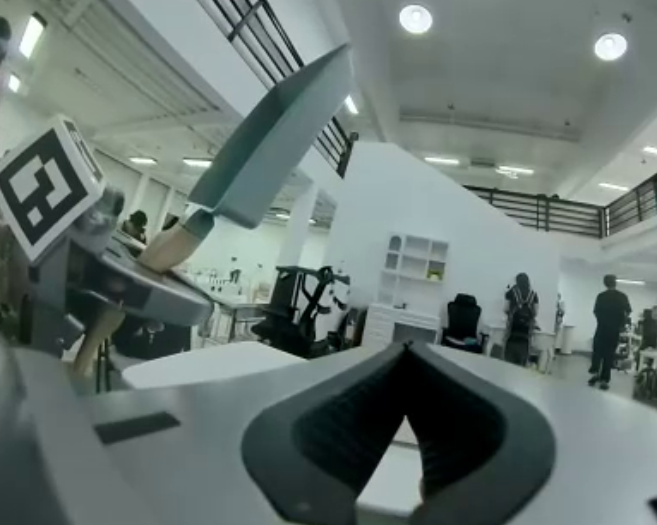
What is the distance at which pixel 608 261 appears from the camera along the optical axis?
335.3 cm

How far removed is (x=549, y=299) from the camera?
3.081 meters

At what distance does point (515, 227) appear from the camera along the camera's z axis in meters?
3.383

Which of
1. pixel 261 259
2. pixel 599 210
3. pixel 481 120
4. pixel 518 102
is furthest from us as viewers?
pixel 261 259

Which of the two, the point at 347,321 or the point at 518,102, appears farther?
the point at 518,102

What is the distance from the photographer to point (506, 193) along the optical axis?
15.246 ft

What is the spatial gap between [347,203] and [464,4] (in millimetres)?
4261

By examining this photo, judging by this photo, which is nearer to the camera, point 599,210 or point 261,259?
point 599,210

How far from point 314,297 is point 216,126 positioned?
2417mm

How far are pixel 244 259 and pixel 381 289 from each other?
524.2cm

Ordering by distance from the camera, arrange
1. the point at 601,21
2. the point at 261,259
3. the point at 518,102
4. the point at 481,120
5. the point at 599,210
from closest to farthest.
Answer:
the point at 601,21, the point at 599,210, the point at 518,102, the point at 481,120, the point at 261,259

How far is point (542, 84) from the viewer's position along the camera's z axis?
11.297 feet

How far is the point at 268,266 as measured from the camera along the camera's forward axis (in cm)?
797.5

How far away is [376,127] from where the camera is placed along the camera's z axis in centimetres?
607.2

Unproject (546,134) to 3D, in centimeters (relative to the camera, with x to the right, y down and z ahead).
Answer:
(554.6, -330.1, 460.9)

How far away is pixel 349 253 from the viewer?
4.267 meters

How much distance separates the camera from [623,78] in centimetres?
196.8

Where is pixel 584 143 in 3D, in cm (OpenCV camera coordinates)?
(631.7, -292.4, 397.4)

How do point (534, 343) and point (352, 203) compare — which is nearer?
point (534, 343)

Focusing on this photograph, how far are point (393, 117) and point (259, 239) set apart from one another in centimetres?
528.4

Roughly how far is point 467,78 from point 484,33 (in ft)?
4.183

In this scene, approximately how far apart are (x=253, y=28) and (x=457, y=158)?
7.257 meters

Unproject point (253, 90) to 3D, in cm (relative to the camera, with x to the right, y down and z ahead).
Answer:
(-94.6, -183.6, 258.1)
